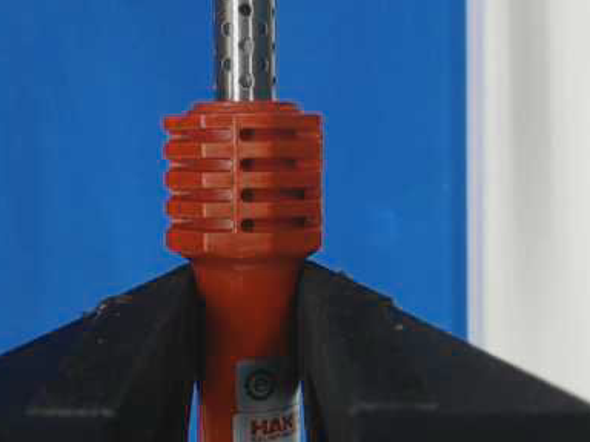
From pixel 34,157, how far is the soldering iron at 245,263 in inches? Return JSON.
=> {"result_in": 7.1}
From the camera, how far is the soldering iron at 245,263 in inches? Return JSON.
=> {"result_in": 5.9}
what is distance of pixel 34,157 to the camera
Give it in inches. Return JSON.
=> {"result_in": 12.2}
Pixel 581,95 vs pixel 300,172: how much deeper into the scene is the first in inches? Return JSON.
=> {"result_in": 7.0}
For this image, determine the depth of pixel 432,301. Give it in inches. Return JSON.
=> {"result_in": 13.1}
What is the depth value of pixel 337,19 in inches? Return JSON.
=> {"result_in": 12.4}
